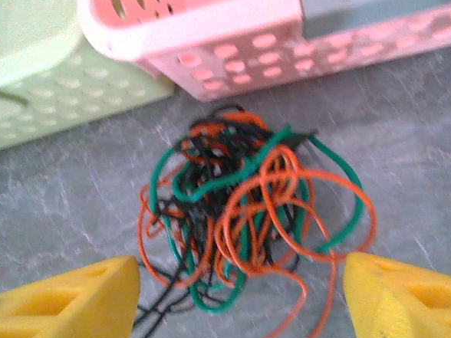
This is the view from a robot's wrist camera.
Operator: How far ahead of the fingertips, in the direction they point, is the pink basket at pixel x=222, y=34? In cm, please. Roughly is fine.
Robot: 2 cm
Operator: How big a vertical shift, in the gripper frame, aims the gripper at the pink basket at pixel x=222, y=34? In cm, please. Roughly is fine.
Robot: 7 cm up
